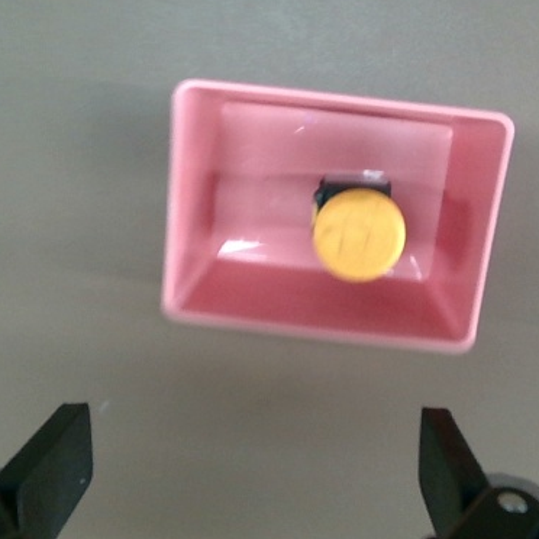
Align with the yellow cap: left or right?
right
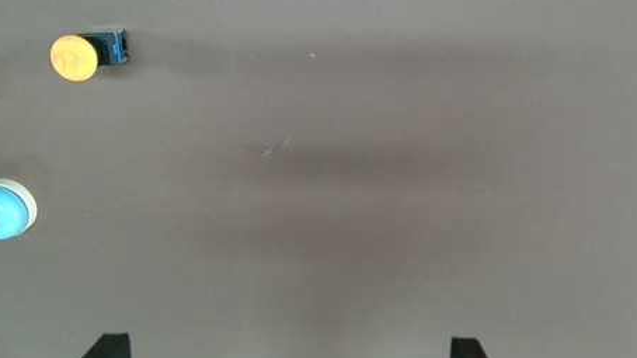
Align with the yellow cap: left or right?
left
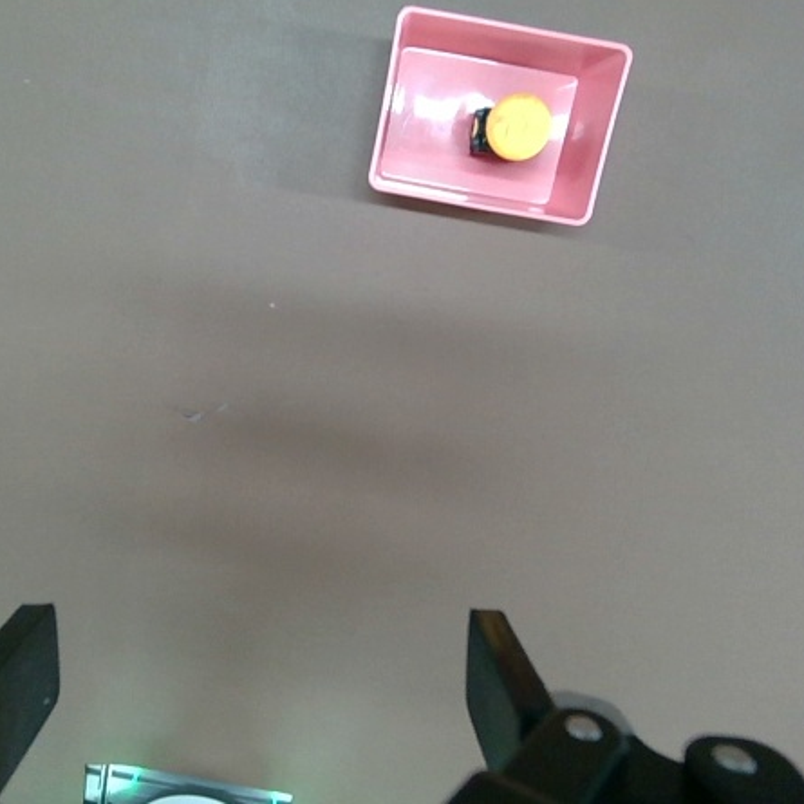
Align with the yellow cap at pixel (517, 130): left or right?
right
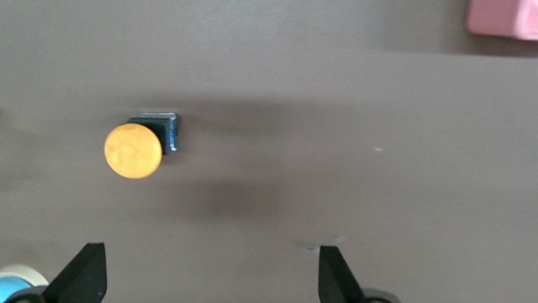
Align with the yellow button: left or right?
left
